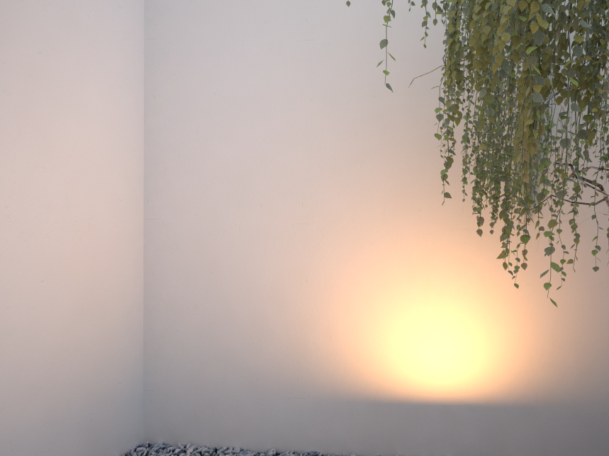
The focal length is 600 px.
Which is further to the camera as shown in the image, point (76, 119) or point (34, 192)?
point (76, 119)

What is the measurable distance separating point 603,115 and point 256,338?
212cm

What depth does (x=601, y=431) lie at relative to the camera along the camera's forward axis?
2.56 metres

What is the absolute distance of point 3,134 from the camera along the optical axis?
2521 millimetres

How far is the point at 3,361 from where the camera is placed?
2.51m

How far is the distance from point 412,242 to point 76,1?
1.73 meters

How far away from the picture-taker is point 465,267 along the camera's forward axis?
2788 mm

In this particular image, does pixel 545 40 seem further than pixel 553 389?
No

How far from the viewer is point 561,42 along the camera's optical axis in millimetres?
1406

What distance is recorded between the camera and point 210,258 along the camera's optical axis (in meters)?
3.20

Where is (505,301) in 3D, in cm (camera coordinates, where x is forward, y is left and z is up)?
(272, -95, -35)

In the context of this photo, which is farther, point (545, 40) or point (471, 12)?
point (471, 12)

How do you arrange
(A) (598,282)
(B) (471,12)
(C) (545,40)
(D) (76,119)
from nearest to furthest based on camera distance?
1. (C) (545,40)
2. (B) (471,12)
3. (A) (598,282)
4. (D) (76,119)

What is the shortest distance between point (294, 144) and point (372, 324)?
96 cm

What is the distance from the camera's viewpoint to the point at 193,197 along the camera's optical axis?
127 inches

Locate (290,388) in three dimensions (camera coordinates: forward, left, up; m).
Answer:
(3.07, 0.06, -0.81)

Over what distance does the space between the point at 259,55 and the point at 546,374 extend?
2101 millimetres

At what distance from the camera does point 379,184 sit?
2930 millimetres

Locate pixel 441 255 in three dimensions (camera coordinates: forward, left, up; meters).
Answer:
(2.83, -0.65, -0.13)

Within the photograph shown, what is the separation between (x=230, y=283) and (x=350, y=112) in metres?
1.03

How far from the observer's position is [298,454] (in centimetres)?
304

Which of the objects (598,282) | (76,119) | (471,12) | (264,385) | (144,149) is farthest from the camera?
(144,149)

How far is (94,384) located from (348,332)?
3.75 feet
